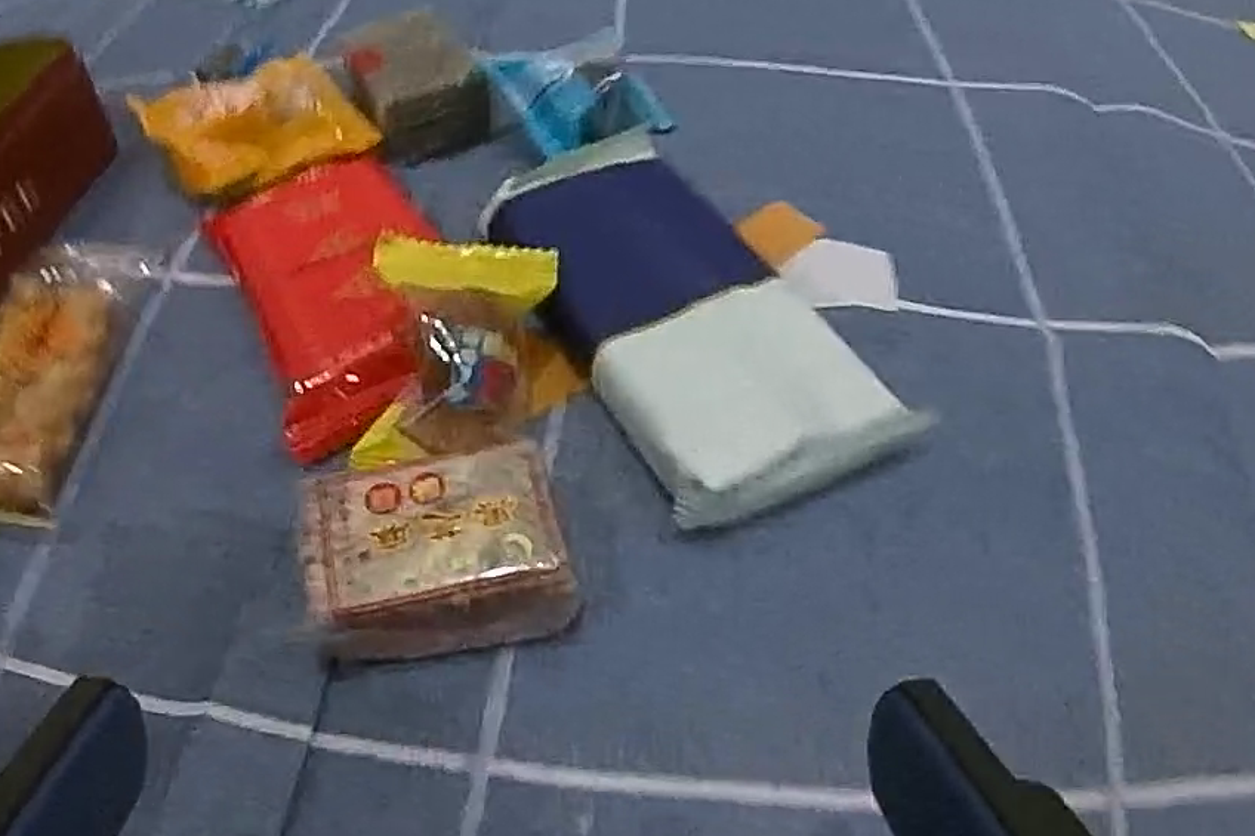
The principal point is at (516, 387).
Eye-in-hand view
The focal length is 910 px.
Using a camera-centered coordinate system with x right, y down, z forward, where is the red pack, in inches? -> (-2.2, -1.9, 9.6)
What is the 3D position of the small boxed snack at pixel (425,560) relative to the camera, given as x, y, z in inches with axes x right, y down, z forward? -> (-0.6, 1.0, 6.5)
